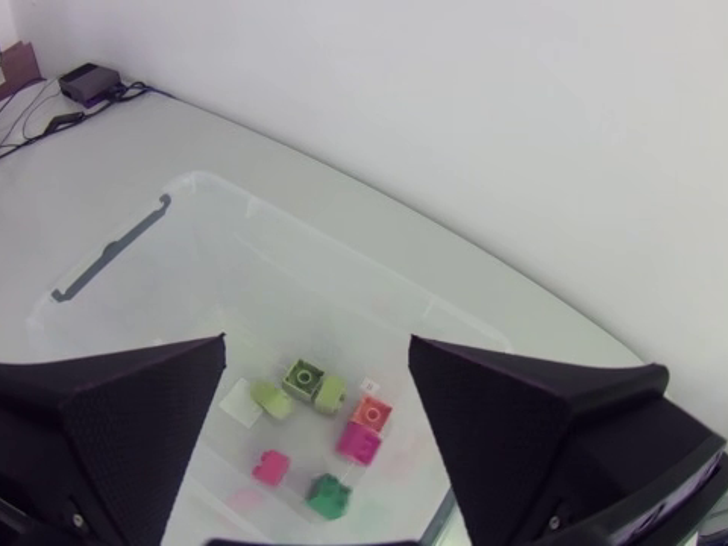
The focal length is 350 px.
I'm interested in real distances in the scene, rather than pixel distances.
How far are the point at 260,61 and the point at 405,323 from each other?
48.8 cm

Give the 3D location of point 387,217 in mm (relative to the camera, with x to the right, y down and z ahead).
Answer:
(35, -80, 499)

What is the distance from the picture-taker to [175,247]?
263 millimetres

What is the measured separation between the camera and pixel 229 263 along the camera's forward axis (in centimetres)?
29.6

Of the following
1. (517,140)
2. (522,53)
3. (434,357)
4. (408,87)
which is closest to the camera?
(434,357)

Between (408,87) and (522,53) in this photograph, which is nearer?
(522,53)

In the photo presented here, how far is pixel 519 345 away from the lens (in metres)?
0.413

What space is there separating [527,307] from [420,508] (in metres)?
0.300

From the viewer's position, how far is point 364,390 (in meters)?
0.336

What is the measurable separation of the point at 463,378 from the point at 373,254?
1.242 feet

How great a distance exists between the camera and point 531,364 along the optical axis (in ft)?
0.221

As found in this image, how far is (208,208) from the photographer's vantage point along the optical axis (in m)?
0.258

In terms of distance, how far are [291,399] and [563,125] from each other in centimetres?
42.1

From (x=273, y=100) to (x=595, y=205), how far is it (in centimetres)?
51.9

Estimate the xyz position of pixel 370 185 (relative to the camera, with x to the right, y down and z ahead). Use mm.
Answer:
(12, -140, 543)

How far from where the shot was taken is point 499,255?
0.502m

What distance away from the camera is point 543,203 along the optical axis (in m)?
0.406

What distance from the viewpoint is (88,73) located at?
1.929 feet

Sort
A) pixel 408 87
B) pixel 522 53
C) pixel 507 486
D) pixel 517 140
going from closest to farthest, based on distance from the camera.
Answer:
pixel 507 486
pixel 522 53
pixel 517 140
pixel 408 87

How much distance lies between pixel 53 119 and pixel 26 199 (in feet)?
1.020

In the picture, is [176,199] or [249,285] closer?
[176,199]

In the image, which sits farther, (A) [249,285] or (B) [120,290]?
(A) [249,285]

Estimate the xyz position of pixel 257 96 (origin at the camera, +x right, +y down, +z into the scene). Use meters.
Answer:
(-0.182, -0.312, 0.530)
